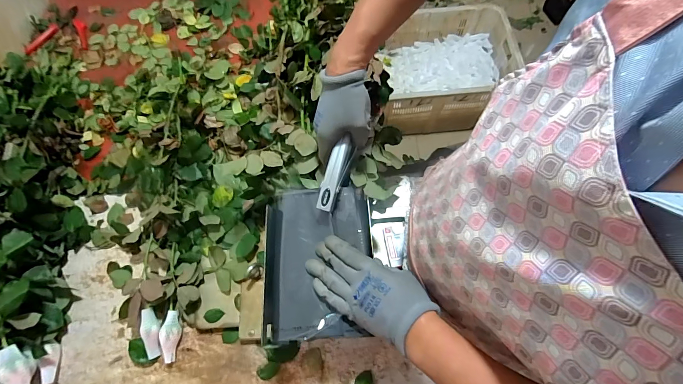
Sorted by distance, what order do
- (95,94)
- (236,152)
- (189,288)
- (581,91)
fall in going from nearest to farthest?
(581,91) < (189,288) < (236,152) < (95,94)

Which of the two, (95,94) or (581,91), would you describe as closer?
(581,91)

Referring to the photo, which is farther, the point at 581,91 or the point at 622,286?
the point at 581,91

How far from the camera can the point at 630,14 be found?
0.178 meters

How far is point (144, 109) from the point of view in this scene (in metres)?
0.740

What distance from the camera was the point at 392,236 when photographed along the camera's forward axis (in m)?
0.596

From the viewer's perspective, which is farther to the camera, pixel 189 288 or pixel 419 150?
pixel 419 150

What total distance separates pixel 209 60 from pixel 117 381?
702mm

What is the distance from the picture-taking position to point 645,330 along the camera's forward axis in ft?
0.562

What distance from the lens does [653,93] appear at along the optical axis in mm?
157

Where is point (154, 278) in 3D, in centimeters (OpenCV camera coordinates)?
(-32.8, 15.1, 55.9)

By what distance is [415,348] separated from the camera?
36.5cm

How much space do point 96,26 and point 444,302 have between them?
1.117 meters

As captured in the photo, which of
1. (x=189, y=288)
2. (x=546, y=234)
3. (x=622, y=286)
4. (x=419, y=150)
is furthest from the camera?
(x=419, y=150)

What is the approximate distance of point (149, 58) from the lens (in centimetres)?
82.0

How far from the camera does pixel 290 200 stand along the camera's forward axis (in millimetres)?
487

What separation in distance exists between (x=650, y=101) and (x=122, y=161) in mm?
823

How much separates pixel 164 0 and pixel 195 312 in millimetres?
855

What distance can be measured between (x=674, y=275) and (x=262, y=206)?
0.555m

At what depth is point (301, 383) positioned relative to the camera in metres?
0.535

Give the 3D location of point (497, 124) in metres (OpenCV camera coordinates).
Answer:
(0.137, -0.059, 0.281)

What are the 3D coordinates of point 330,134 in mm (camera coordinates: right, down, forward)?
(-16, -78, 431)

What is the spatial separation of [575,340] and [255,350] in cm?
49.5
